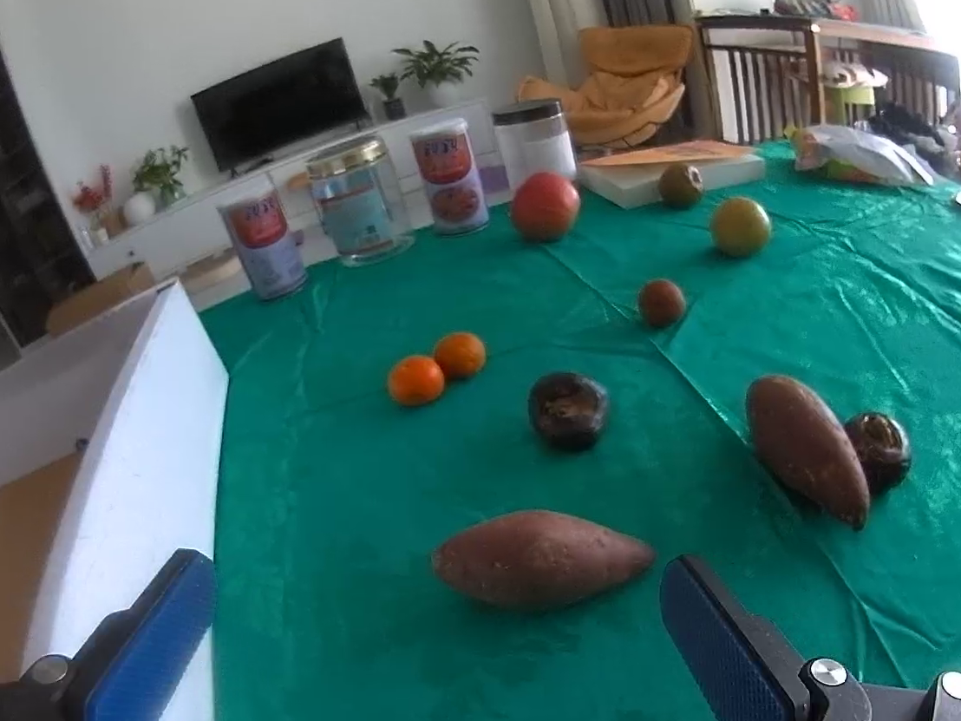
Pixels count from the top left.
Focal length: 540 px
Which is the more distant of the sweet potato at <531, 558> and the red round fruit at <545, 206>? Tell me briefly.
Probably the red round fruit.
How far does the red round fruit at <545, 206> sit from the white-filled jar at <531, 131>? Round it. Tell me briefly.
About 14 centimeters apart.
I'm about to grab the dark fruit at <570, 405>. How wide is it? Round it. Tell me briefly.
Roughly 4 centimeters.
